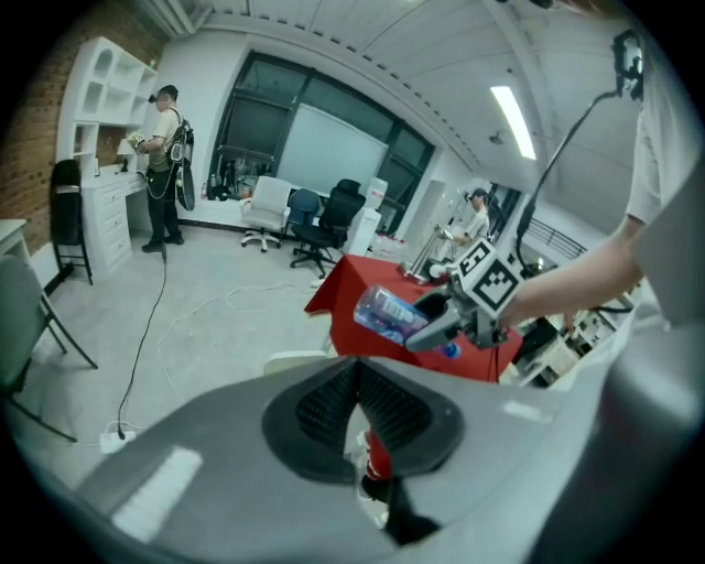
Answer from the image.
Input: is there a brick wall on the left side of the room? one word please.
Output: yes
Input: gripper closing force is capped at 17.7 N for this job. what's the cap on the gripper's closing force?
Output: the closing force is capped at 17.7 N.
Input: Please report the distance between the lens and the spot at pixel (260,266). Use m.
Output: 1.62 meters
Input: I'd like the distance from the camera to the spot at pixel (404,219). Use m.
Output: 3.33 meters
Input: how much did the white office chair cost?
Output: the photo can't show what the chair cost, so i can't tell.
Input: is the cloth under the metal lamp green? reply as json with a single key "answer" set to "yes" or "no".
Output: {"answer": "no"}
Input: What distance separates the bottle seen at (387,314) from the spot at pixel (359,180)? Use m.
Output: 2.99 meters
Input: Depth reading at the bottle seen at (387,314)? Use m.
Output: 0.23 meters
